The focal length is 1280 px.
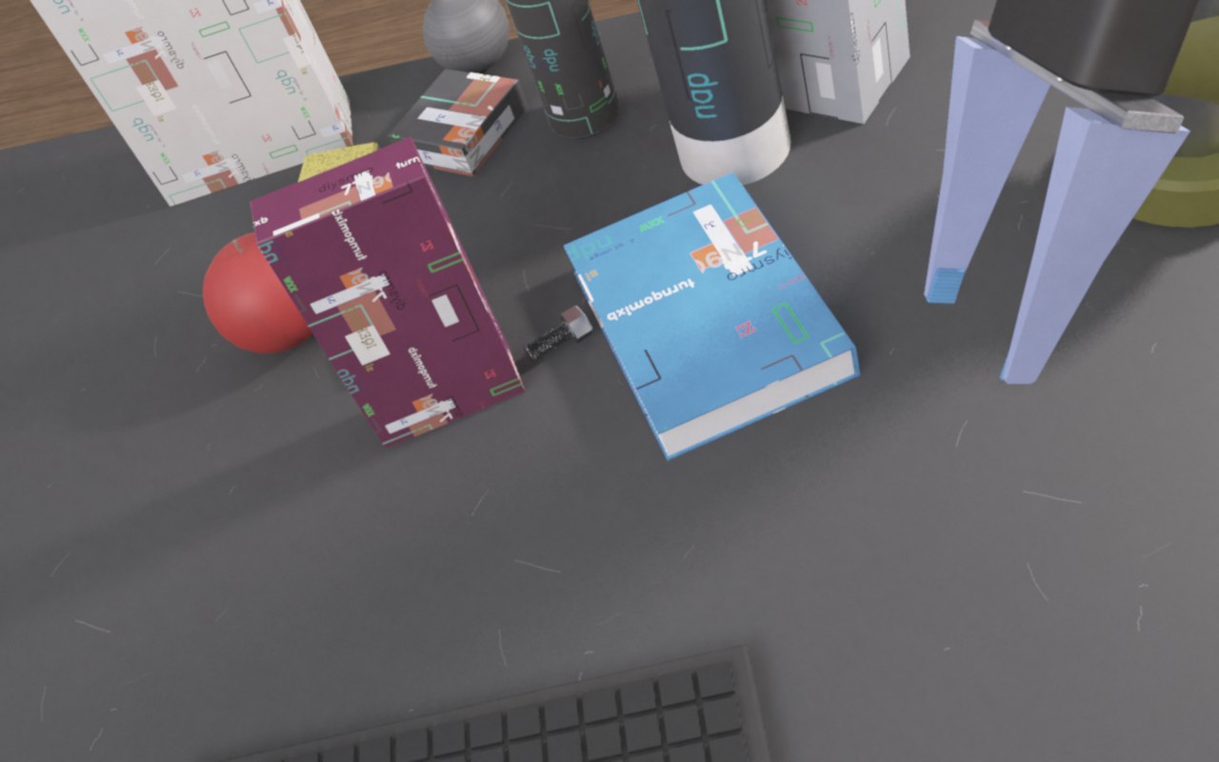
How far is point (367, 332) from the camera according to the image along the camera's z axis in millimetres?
709

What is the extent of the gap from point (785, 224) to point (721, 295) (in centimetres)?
9.1

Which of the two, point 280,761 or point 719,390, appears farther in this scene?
point 719,390

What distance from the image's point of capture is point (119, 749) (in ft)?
2.249

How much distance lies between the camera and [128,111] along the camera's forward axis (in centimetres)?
93.0

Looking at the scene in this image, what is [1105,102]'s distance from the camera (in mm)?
406

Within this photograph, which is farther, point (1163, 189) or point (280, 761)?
point (1163, 189)

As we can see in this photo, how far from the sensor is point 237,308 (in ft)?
2.638

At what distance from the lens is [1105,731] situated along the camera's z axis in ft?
1.848

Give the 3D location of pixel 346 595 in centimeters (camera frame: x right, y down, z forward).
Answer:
(-14.7, 12.0, 71.4)

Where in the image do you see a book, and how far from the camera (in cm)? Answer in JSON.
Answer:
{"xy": [709, 315], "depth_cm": 74.7}

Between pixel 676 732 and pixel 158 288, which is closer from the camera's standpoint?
pixel 676 732

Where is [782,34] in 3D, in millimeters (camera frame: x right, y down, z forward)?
(113, -226, 837)

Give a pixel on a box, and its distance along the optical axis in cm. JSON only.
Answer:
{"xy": [461, 120], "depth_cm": 92.9}

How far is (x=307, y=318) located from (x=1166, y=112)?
0.447m

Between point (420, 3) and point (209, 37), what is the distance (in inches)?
78.38

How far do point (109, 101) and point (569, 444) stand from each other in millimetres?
449

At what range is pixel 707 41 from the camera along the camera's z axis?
2.507ft

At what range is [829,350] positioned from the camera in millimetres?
708
